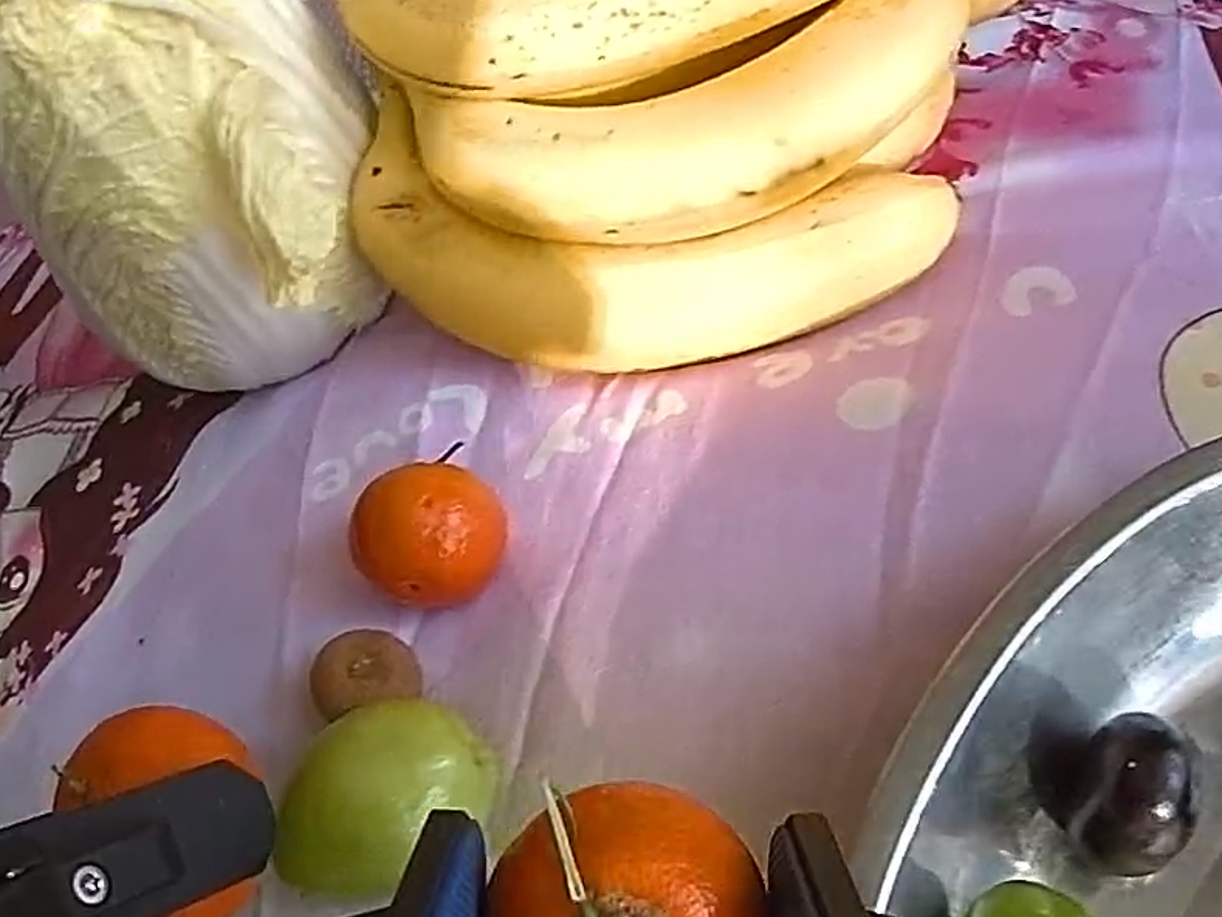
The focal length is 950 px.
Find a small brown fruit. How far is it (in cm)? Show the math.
Pixel: (367, 673)
Edge pixels: (308, 684), (416, 655)
Apparent span = √((416 - 308)² + (684 - 655)²) = 112 px
True span ≈ 2.6 cm
Depth = focal length × true span / apparent span = 950 × 2.6 / 112 = 22.1 cm
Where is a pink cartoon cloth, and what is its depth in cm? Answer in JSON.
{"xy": [1142, 237], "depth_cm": 22.5}
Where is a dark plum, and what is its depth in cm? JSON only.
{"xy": [1126, 792], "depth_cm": 14.2}
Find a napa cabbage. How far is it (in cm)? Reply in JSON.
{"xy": [166, 144], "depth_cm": 20.0}
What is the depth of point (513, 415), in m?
0.261
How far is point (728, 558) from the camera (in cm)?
21.4
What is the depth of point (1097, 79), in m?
0.266
